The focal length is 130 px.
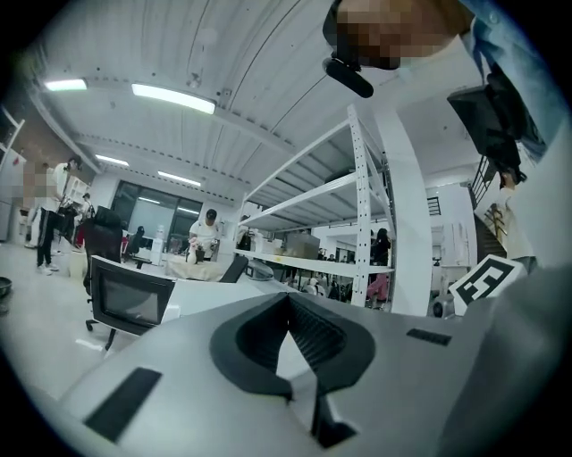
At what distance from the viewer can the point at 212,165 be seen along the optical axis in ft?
9.38

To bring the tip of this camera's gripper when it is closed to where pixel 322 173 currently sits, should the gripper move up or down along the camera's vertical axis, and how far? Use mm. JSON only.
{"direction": "up", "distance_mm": 584}

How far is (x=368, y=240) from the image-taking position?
0.46 meters

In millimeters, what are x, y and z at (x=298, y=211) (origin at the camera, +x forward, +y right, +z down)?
(1156, 106, -152)

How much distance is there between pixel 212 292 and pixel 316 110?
2.09 meters

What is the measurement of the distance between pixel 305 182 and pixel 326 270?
1092 mm

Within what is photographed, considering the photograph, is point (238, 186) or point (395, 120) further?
point (238, 186)

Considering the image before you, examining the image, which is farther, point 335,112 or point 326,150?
point 335,112

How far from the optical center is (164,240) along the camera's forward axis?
362.6cm

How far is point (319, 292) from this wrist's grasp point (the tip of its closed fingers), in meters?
1.50

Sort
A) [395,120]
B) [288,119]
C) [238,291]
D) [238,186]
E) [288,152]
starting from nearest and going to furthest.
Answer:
[238,291] < [395,120] < [288,119] < [288,152] < [238,186]

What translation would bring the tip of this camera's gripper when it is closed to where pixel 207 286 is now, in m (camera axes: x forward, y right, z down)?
(0.268, -0.259, 0.130)

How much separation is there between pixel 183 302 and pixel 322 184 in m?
1.48

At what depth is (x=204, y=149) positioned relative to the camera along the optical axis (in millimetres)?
2295

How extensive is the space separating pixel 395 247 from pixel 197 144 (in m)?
3.37

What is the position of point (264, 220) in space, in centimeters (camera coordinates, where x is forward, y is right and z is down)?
(158.8, -26.7, -9.3)

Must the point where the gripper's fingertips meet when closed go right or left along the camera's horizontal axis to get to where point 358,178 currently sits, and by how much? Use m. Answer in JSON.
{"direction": "right", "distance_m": 0.308}

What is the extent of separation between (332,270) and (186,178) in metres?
3.99

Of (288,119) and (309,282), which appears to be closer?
(288,119)

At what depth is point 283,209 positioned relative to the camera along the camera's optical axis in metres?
1.04

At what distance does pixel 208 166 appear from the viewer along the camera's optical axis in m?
2.90

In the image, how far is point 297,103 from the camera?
4.352 ft

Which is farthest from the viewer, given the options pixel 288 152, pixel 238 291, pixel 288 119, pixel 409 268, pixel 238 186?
pixel 238 186

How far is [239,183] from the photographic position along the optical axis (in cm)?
350.2

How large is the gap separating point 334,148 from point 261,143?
1718 mm

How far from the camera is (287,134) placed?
186.5 cm

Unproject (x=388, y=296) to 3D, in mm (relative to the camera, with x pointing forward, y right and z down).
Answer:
(735, 689, 463)
